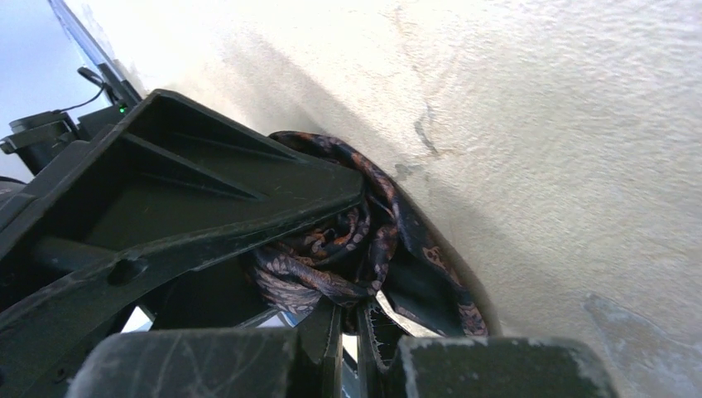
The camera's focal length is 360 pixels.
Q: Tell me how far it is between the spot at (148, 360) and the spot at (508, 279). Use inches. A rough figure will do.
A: 4
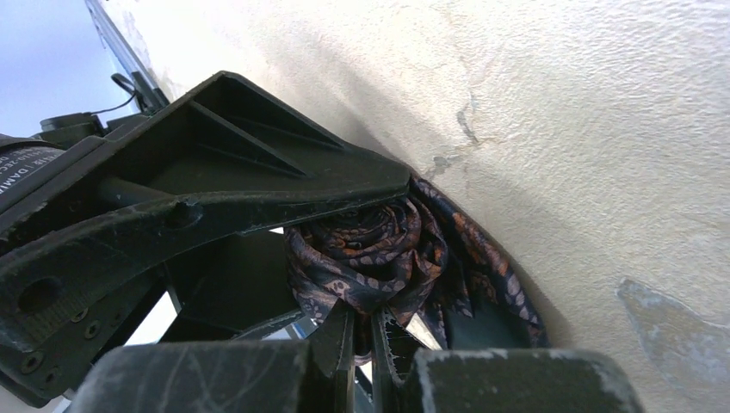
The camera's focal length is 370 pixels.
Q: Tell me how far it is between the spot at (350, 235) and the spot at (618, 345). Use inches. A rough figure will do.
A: 3
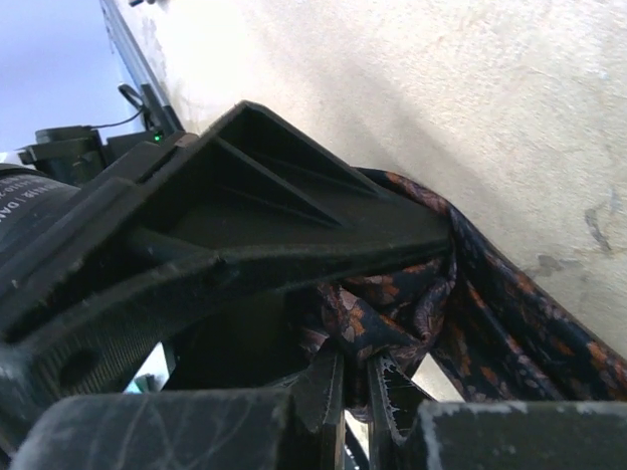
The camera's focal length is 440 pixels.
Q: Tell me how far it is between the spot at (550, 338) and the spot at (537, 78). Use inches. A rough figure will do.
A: 3
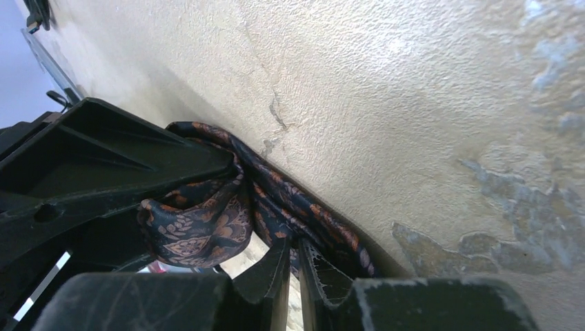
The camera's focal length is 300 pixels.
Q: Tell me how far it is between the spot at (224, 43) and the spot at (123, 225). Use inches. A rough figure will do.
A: 4
